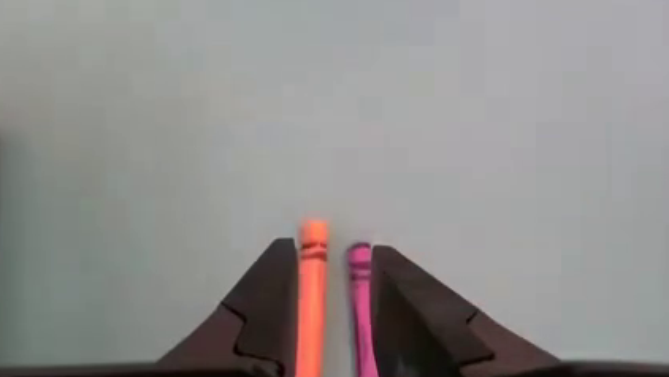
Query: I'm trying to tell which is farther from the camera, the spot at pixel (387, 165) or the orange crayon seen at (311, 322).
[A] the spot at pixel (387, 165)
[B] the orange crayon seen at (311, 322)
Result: A
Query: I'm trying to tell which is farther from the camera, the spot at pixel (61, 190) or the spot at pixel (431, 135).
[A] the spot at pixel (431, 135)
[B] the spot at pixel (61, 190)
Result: A
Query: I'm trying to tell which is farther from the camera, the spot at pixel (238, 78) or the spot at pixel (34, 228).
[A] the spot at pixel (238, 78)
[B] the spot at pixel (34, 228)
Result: A
